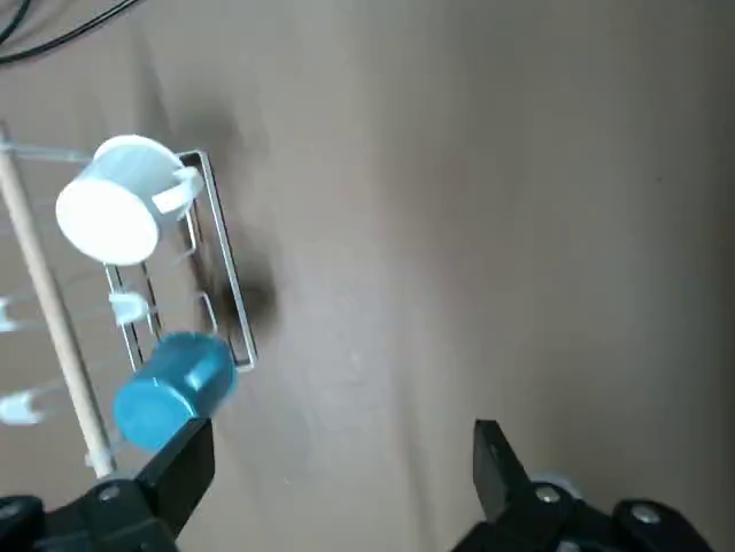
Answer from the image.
1. Should the operator aim the camera further right or left to frame the blue cup seen at (187, 376) in the middle?
Left.
2. Is 'go right' good advice for getting the gripper to the blue cup seen at (187, 376), judging by the camera view?
No.
